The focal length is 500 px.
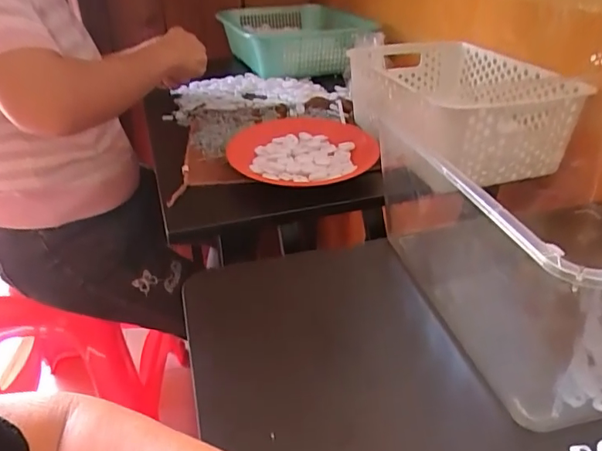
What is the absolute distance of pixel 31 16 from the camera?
55.5cm

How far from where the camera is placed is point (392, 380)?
48.2 cm

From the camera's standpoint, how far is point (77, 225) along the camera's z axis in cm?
81.1

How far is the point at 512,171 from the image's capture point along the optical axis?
0.61 metres

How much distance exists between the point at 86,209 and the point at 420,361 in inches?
23.44

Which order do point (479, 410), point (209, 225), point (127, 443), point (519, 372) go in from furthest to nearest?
1. point (209, 225)
2. point (479, 410)
3. point (519, 372)
4. point (127, 443)

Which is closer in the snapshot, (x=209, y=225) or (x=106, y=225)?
(x=209, y=225)

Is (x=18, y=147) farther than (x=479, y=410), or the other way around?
(x=18, y=147)

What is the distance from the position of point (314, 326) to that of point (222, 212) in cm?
16.6

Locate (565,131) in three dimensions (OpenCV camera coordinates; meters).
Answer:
(0.328, -0.117, 0.621)

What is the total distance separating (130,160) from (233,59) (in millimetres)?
321

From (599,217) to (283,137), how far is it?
0.39 meters

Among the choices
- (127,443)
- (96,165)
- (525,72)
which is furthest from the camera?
(96,165)

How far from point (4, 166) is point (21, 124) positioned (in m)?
0.20

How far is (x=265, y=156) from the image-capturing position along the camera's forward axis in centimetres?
65.8

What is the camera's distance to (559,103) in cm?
58.8

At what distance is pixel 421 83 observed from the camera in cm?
86.9

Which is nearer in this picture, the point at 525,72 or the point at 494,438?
the point at 494,438

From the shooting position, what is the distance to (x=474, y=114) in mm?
556

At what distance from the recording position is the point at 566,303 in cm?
24.2

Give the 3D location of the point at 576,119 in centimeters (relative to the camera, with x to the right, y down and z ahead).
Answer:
(33.6, -13.0, 61.2)

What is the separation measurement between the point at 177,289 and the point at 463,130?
19.81 inches

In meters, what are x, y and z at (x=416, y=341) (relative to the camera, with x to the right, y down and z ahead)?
(0.107, 0.108, 0.463)
